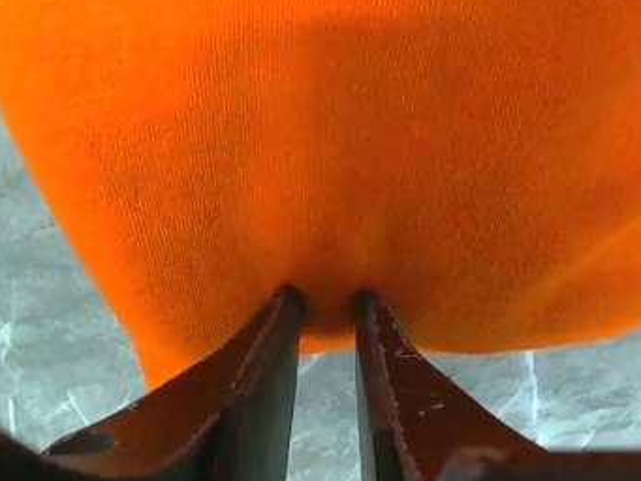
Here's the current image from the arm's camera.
Depth reading at pixel (446, 100)? No need to be exact. Write numbers in words. one hundred sixteen millimetres
Is pixel (145, 153) more in the foreground than pixel (414, 429)? Yes or no? no
I need to know: is pixel (57, 155) over 80 millimetres from the camera? Yes or no? yes
From this vantage point, how far off is pixel (173, 0)? No need to be exact. Write numbers in words. one hundred four millimetres
what is distance of pixel (506, 228) to the camera
No need to be exact. Write numbers in words. one hundred thirty-one millimetres
Report the depth value at pixel (579, 96). No need to be exact. Write numbers in words. one hundred sixteen millimetres
What's the spatial distance between pixel (506, 228) and pixel (57, 155)? No need to be exact. Write numbers in words. seventy-seven millimetres
Measure pixel (145, 153) to pixel (173, 0), straight line. No need to be exact. Write numbers in words. twenty-five millimetres
